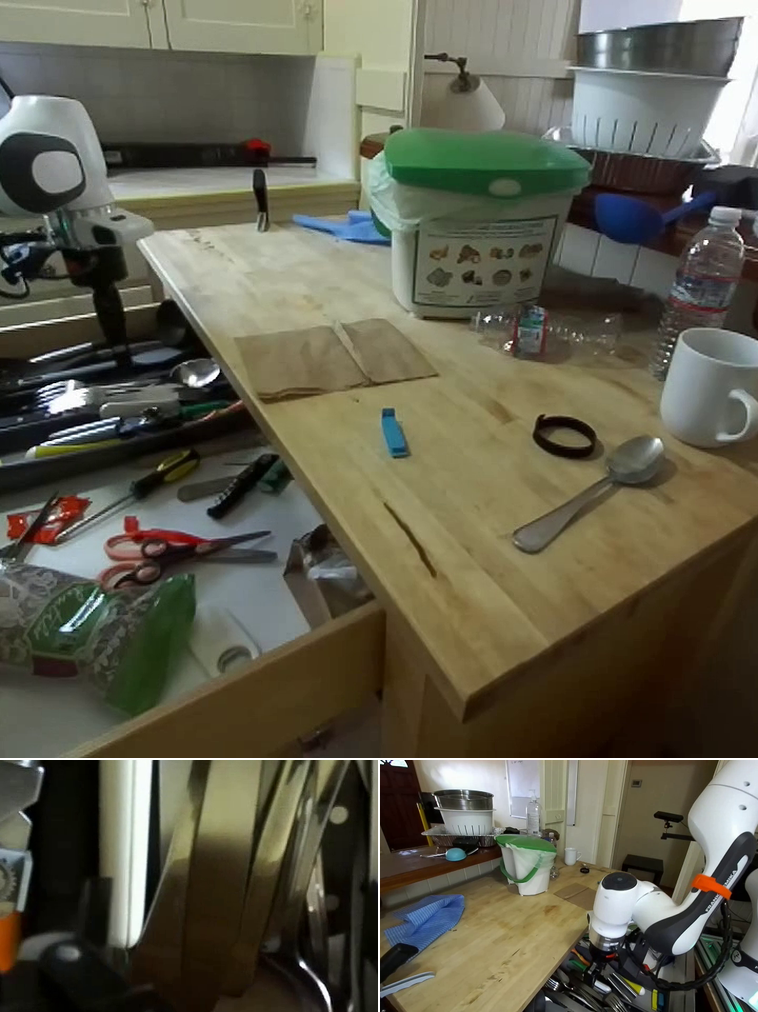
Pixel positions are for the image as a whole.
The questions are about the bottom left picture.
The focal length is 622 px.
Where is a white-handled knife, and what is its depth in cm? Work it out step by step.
Pixel: (128, 799)
Opposite edges: (99, 812), (152, 812)
Apparent span = 152 - 99 = 53 px
Actual span ≈ 2.0 cm
Distance from the camera = focal length * actual span / apparent span = 622 * 2.0 / 53 = 23.5 cm
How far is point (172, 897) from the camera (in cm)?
24.9
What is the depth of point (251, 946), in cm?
24.6
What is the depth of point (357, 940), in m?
0.26
